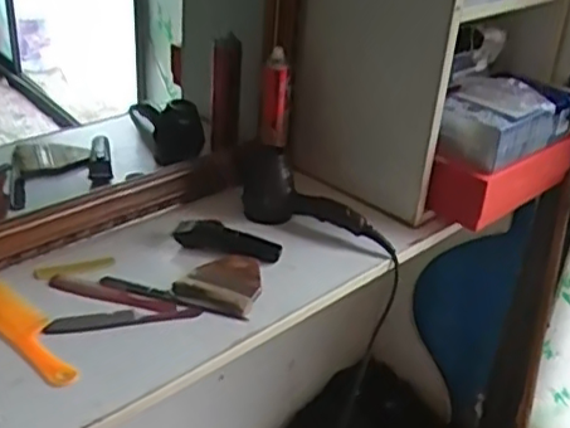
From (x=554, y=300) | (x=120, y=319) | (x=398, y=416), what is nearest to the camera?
(x=120, y=319)

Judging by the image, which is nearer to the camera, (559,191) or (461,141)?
(461,141)

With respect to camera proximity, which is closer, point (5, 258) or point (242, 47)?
point (5, 258)

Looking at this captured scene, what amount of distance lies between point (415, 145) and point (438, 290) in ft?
2.054

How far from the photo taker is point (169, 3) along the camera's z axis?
246.7cm

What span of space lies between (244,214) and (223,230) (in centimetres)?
7.2

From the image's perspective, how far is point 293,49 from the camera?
1.290 metres

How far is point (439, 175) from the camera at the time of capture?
120.4 centimetres

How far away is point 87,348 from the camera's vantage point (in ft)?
3.016

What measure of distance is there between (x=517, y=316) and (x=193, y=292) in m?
0.913

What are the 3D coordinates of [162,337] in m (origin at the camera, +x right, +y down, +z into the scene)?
(-0.163, 0.166, 0.964)

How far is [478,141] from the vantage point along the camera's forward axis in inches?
46.97

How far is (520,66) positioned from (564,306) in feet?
1.739

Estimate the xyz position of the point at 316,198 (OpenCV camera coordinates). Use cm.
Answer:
(5.0, -2.5, 115.1)

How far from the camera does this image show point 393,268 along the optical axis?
43.80 inches

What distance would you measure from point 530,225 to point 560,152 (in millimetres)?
220

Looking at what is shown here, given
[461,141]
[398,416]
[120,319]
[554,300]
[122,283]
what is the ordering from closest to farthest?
1. [120,319]
2. [122,283]
3. [461,141]
4. [554,300]
5. [398,416]

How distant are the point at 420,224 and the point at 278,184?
261 mm

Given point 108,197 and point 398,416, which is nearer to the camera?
point 108,197

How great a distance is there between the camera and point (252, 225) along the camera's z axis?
1.150 metres

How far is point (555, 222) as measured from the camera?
4.699ft

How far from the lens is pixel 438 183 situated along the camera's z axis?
1209 mm

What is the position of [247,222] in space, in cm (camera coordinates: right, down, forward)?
(-6.1, 1.3, 116.0)
